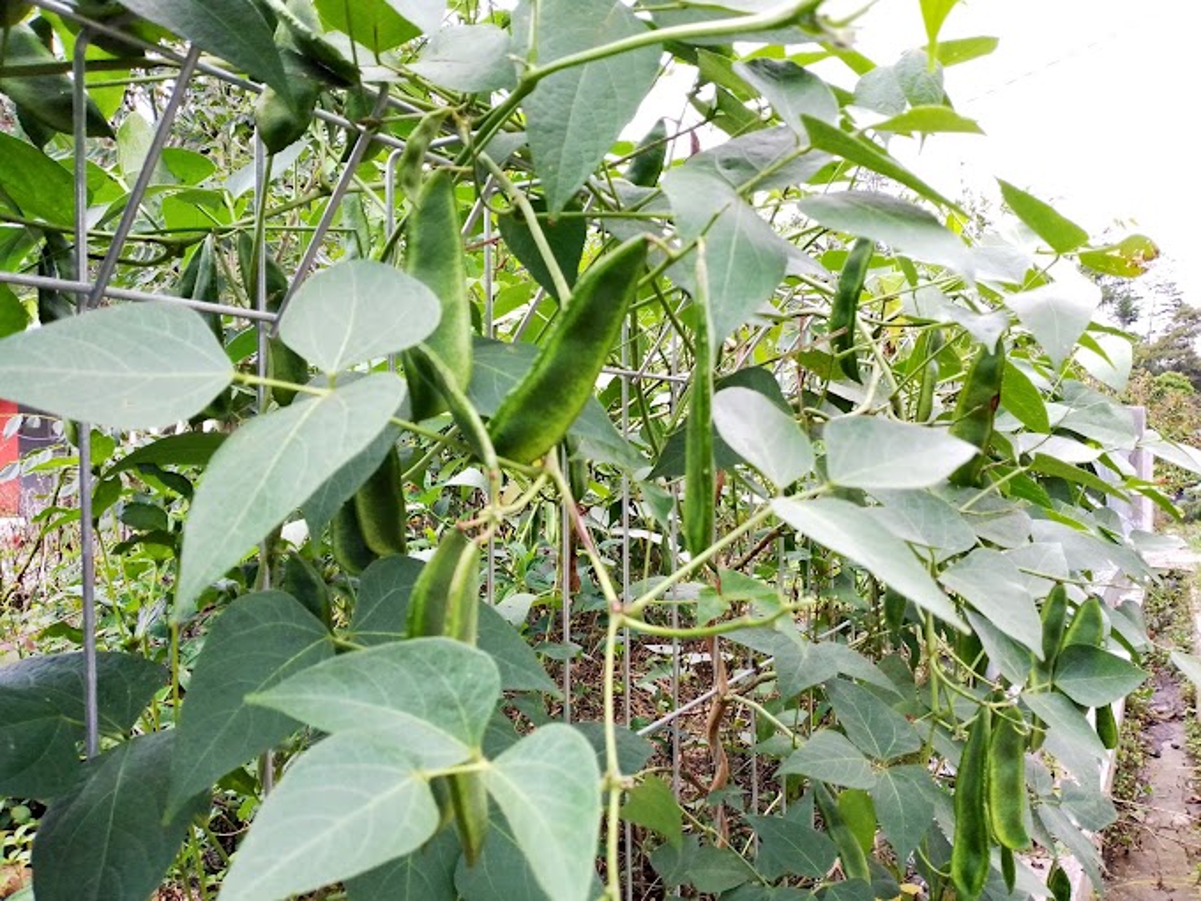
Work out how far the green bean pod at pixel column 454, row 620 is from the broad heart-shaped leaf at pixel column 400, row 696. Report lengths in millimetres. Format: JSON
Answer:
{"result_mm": 40}
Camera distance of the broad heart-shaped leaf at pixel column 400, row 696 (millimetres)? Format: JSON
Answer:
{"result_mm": 353}
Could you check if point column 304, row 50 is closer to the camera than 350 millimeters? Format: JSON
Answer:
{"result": false}
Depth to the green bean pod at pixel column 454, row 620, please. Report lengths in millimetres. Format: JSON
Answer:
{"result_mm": 387}
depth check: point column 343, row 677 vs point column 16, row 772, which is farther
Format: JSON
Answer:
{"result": "point column 16, row 772"}
